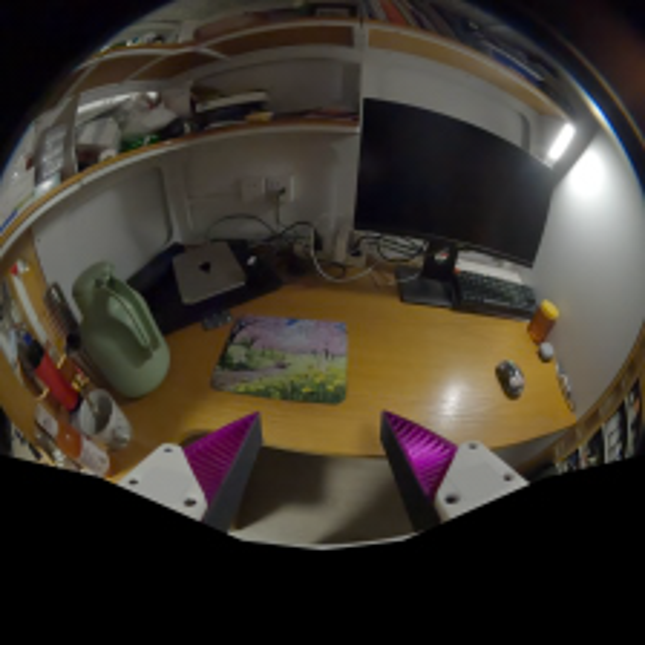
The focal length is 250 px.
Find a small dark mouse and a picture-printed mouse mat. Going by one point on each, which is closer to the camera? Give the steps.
Small dark mouse: pixel (511, 378), depth ≈ 44.9 cm
Picture-printed mouse mat: pixel (289, 358), depth ≈ 51.4 cm
Comparison: 44.9 < 51.4
Answer: small dark mouse
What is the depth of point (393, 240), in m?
0.828
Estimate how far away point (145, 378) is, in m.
0.374
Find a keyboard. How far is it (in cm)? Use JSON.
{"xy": [476, 280], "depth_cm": 66.3}
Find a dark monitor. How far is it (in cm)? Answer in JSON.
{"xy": [447, 174], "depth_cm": 44.7}
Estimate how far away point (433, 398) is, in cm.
45.4
